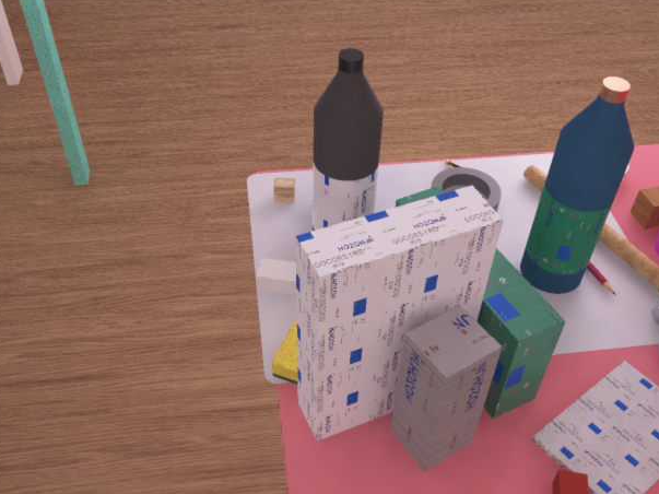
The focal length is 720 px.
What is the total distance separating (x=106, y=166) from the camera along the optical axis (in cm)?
244.2

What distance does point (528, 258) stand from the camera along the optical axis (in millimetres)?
1003

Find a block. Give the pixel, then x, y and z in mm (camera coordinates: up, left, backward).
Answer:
[651, 207], at (60, -484, -1078)

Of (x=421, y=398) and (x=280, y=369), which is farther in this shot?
(x=280, y=369)

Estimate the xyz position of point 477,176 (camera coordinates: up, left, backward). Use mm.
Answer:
(113, -236, -1148)

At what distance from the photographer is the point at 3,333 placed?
1933 mm

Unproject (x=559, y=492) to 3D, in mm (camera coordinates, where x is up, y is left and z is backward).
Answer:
(-263, -246, -769)

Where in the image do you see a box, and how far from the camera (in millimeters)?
[443, 386], 692 millimeters

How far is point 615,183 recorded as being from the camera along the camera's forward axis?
872mm

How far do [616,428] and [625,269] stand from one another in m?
0.28

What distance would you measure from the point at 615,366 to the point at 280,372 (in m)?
0.43

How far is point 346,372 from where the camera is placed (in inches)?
29.93

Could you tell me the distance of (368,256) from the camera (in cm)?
65.4

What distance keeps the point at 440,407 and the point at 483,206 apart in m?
0.20

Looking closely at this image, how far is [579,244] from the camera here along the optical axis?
937mm

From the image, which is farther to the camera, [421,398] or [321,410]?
[321,410]

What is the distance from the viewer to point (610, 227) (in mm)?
1068

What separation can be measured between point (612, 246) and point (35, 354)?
1.48m

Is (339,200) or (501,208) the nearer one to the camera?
(339,200)
